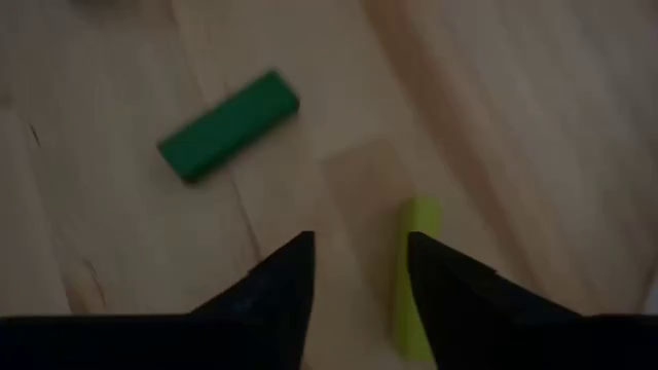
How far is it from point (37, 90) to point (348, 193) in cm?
17.5

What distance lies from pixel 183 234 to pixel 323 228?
72 mm

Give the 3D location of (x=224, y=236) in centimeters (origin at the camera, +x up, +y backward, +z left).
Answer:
(-2.6, -17.2, 5.5)

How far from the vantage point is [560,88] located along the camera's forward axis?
214 mm

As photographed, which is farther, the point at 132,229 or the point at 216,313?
the point at 132,229

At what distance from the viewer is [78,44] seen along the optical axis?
18.4 centimetres

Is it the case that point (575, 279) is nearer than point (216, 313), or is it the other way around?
point (216, 313)

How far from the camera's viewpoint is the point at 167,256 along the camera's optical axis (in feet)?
0.55

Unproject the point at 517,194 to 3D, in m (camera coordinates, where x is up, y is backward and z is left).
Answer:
(-0.005, -0.195, -0.109)

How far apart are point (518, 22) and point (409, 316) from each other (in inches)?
7.94

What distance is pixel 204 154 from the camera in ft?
0.55

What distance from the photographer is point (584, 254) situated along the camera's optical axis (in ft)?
0.63

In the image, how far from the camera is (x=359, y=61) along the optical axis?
0.20m

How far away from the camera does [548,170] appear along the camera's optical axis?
0.20 metres

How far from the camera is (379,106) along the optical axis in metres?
0.20

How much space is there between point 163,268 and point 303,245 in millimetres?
110

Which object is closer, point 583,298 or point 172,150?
point 172,150

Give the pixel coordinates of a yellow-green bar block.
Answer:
[404, 292]
